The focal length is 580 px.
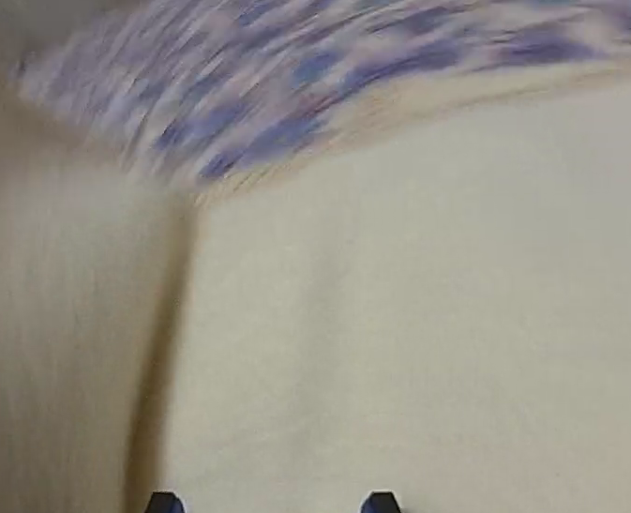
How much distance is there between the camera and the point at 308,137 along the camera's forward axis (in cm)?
33.4

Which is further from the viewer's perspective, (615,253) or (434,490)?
(615,253)

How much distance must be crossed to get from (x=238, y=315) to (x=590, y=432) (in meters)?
0.109

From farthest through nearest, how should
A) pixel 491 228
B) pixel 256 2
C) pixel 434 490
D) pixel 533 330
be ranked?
1. pixel 256 2
2. pixel 491 228
3. pixel 533 330
4. pixel 434 490

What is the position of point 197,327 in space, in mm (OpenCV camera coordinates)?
(-37, 22, 179)

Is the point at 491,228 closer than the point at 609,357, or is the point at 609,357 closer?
the point at 609,357

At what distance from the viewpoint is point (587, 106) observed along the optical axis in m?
0.218

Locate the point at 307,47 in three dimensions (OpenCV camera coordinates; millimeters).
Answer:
(-4, -169, 441)

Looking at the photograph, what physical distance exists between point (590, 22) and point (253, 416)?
31.0 cm

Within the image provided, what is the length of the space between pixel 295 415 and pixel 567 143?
147 mm

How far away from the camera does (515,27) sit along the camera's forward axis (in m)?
0.333

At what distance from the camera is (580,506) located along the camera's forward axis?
108 mm

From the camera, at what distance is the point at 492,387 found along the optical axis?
0.140m

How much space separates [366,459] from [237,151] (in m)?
0.262

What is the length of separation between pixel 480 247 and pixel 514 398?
2.26 inches

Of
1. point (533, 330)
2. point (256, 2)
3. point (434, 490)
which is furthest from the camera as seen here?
point (256, 2)

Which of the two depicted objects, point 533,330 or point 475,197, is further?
point 475,197

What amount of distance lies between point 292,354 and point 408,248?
0.052 metres

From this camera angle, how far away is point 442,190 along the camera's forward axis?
20.7 cm

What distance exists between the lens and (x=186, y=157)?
39.1cm

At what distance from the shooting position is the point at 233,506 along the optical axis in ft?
0.433

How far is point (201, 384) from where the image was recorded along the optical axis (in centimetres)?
16.3

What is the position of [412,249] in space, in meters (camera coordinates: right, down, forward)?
(0.031, -0.003, 0.183)
